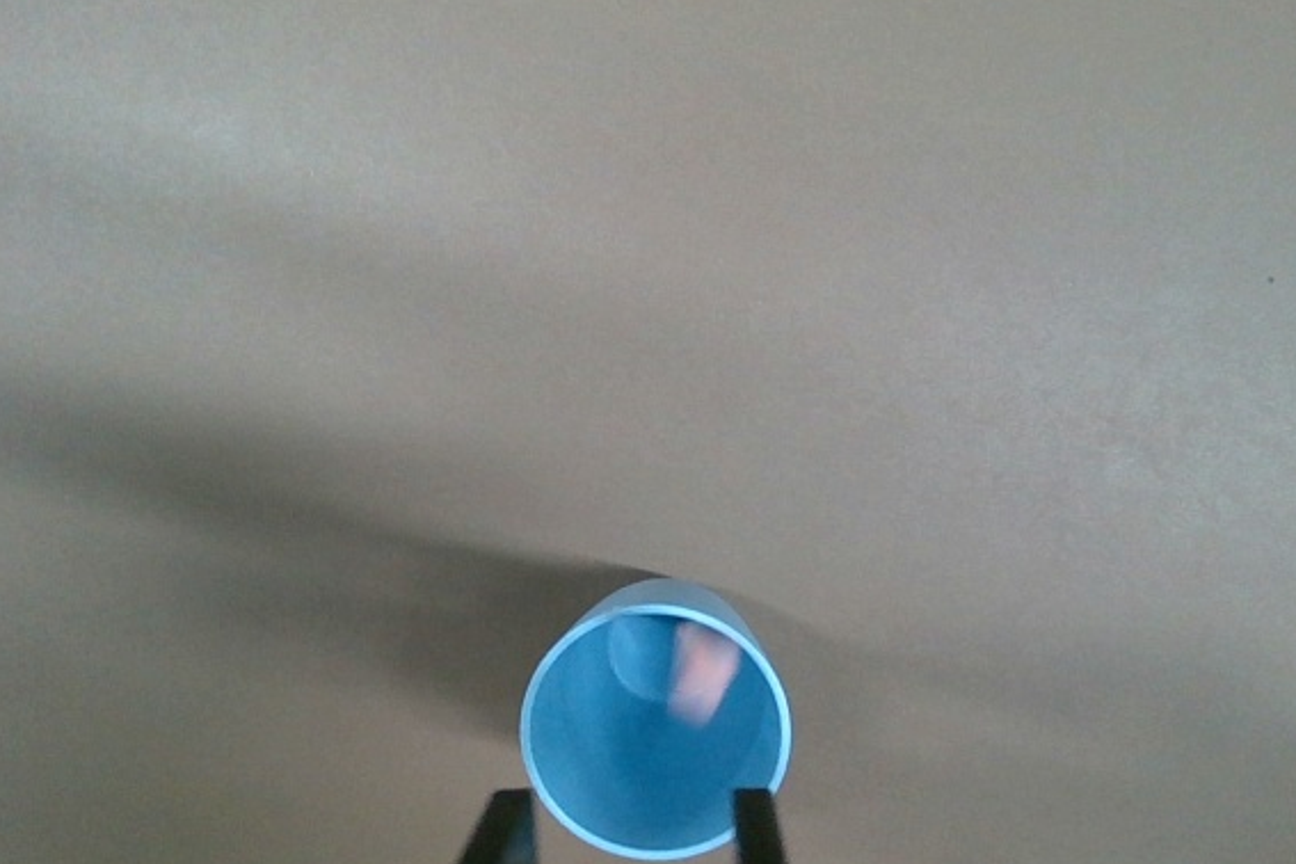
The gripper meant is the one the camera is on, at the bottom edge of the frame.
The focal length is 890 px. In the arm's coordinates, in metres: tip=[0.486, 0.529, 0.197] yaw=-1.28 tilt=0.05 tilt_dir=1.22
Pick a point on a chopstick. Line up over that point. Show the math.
Chopstick: at (698, 668)
Spot straight below the gripper: (678, 620)
Error right in the picture ≈ 0.007 m
Error up in the picture ≈ -0.018 m
Picture right, in the arm's axes = (cos(yaw), sin(yaw)) = (cos(-1.28), sin(-1.28)) = (0.287, -0.958)
Picture up, in the arm's axes = (-sin(yaw), cos(yaw)) = (0.958, 0.287)
Move = error right · picture right + error up · picture up = 0.007 · (0.287, -0.958) + (-0.018) · (0.958, 0.287) = (-0.015, -0.012) m
Goal = tip + move = (0.486, 0.529) + (-0.015, -0.012) = (0.471, 0.517) m
Distance to move = √((-0.015)² + (-0.012)²) = 0.019 m
Lined up already (within 0.02 m)? 0.019 < 0.02, so yes
